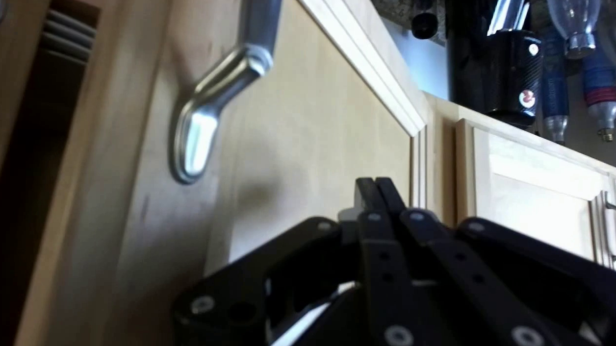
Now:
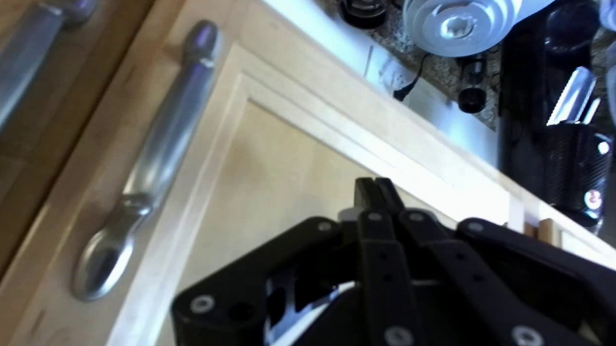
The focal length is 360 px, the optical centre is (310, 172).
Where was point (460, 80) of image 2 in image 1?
[411, 8]
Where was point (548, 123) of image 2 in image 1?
[488, 34]
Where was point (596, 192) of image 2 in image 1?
[529, 92]
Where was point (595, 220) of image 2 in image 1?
[532, 118]
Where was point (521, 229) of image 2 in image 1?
[440, 131]
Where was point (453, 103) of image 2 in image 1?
[409, 32]
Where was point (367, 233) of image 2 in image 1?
on the gripper
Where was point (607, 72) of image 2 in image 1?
out of view
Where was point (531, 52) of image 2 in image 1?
out of view
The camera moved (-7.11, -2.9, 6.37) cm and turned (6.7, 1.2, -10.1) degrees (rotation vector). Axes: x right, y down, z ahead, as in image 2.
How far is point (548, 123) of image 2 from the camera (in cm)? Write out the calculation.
Same point in image 1: (488, 34)
Lens distortion: small
Without the rotation = (488, 34) rotated by (-6.7, -1.2, 10.1) degrees = (490, 112)
Shift in x = 490 - 548 = -58 px
Pixels from centre = 490 - 310 = 180 px
Depth = (focal length * move right - pixels from centre * move ahead) / shift = (360 * (-7.11) - 180 * 6.37) / (-58) = (-2559.6 - 1146.6) / (-58) = -3706.2 / (-58) = 63.9 cm
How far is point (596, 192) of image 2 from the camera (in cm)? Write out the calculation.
Same point in image 1: (529, 92)
Lens distortion: small
Without the rotation = (529, 92) rotated by (-6.7, -1.2, 10.1) degrees = (523, 173)
Shift in x = 523 - 596 = -73 px
Pixels from centre = 523 - 310 = 213 px
Depth = (focal length * move right - pixels from centre * move ahead) / shift = (360 * (-7.11) - 213 * 6.37) / (-73) = (-2559.6 - 1356.81) / (-73) = -3916.41 / (-73) = 53.6 cm
